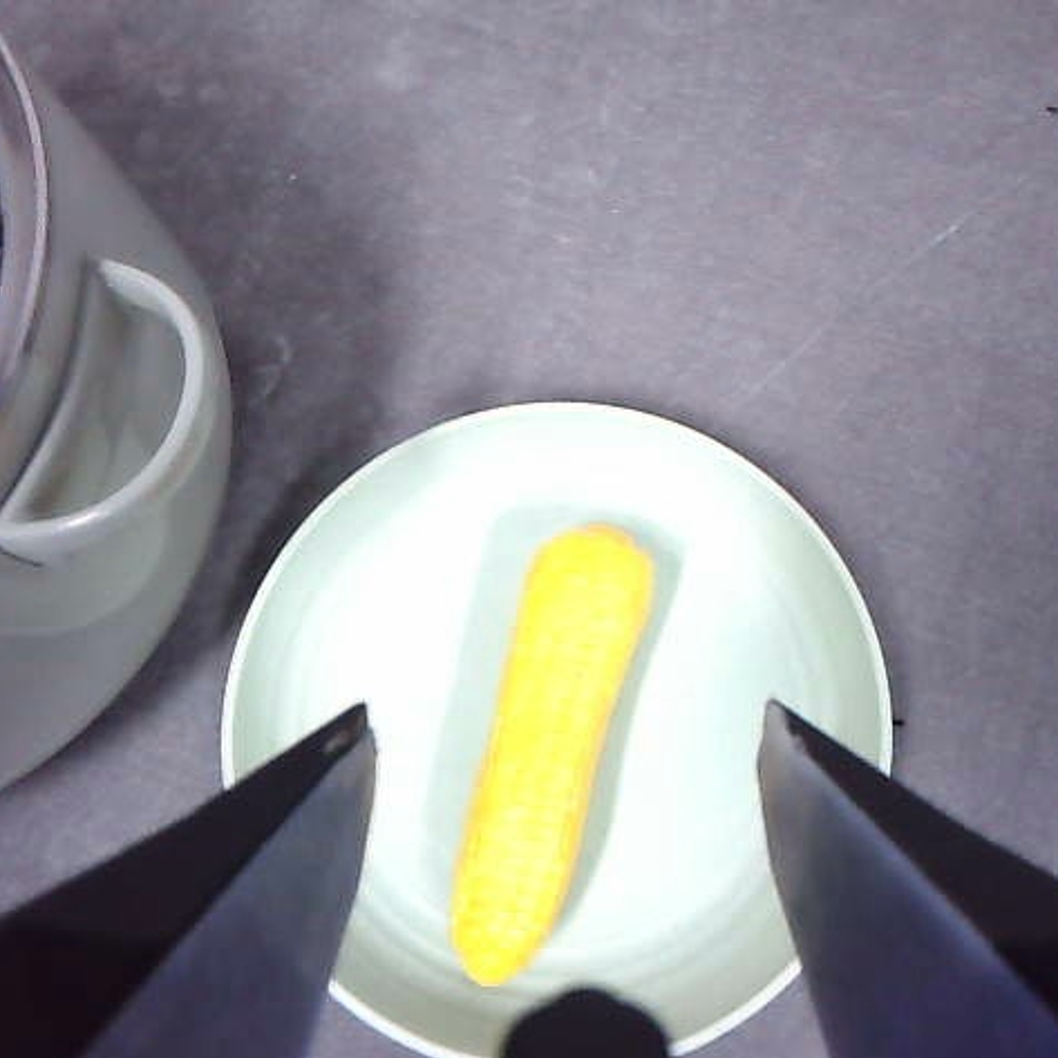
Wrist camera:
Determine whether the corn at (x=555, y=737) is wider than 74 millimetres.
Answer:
No
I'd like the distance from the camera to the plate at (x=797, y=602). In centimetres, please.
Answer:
32.3 centimetres
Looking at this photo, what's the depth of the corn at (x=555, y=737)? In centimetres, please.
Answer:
28.7 centimetres
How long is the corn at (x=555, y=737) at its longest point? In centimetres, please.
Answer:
13.5 centimetres
